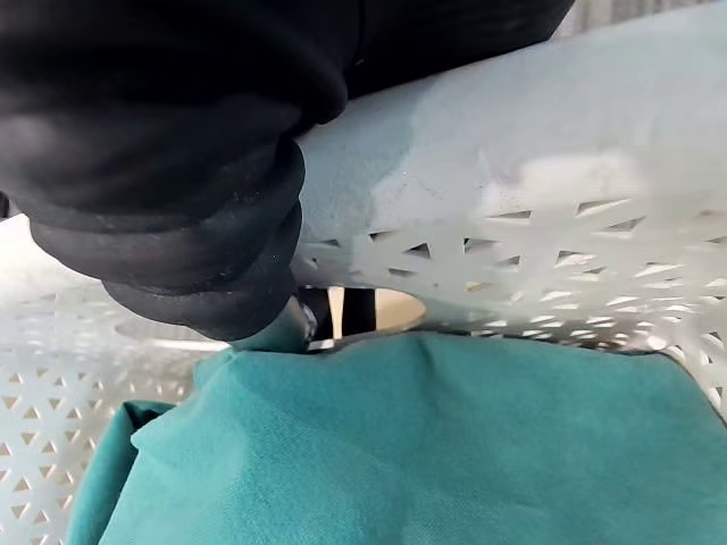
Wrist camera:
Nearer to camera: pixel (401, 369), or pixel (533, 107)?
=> pixel (533, 107)
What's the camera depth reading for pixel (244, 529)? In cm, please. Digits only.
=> 7.9
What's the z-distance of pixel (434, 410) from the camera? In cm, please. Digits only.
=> 10.4
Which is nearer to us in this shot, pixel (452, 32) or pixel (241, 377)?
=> pixel (452, 32)
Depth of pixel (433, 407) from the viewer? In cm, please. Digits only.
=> 10.4
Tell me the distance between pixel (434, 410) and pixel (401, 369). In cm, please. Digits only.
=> 1.6
